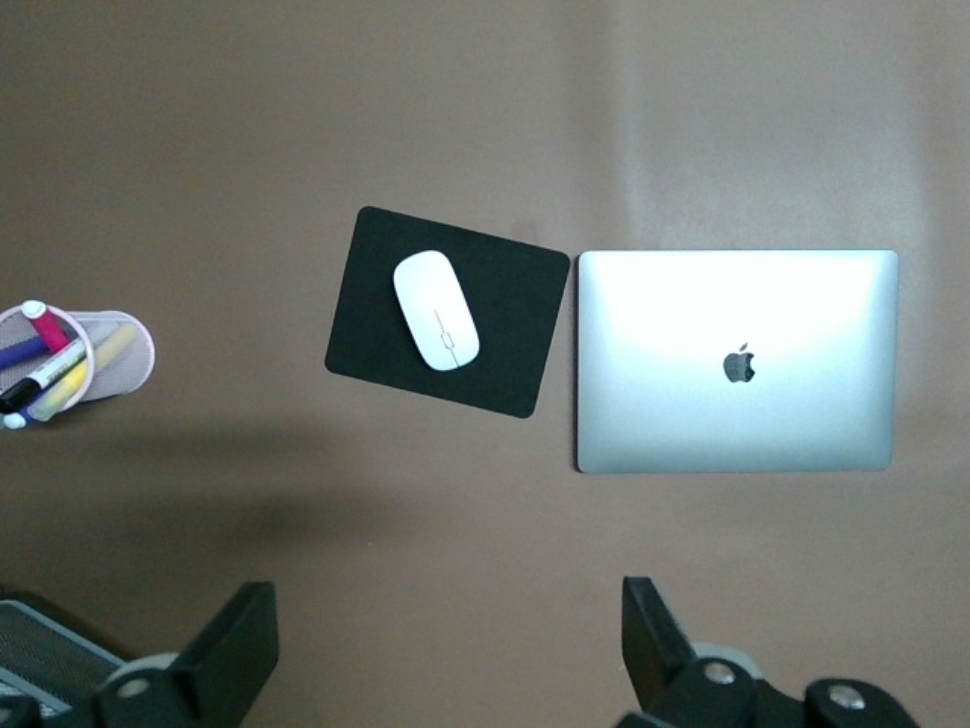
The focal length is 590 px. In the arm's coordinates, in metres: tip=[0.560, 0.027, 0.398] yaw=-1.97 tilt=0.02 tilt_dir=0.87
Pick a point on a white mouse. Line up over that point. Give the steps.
White mouse: at (432, 302)
Spot straight below the gripper: (487, 401)
Gap right in the image ≈ -0.047 m
Gap up in the image ≈ 0.094 m
Image right, in the arm's axes = (cos(yaw), sin(yaw)) = (cos(-1.97), sin(-1.97)) = (-0.389, -0.921)
Image up, in the arm's axes = (-sin(yaw), cos(yaw)) = (0.921, -0.389)
Move = gap right × image right + gap up × image up = -0.047 × (-0.389, -0.921) + 0.094 × (0.921, -0.389) = (0.105, 0.007) m
Target = tip + move = (0.560, 0.027) + (0.105, 0.007) = (0.665, 0.034) m
Length of the move = √(0.105² + 0.007²) = 0.105 m
Lined up before moving (within 0.02 m)? 0.105 ≥ 0.02, so no
